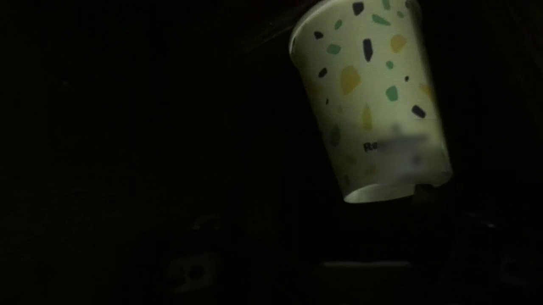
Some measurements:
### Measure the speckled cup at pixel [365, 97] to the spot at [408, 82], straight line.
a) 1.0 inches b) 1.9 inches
a) 1.0 inches

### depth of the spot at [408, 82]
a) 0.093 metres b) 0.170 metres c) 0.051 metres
b) 0.170 metres

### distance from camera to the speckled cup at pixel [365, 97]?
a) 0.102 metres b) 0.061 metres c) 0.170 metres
c) 0.170 metres

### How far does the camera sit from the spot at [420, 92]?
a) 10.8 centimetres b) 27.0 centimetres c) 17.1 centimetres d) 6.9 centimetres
c) 17.1 centimetres

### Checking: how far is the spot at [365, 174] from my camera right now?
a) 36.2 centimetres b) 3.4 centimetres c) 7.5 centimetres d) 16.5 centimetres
d) 16.5 centimetres

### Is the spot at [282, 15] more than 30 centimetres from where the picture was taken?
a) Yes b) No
b) No

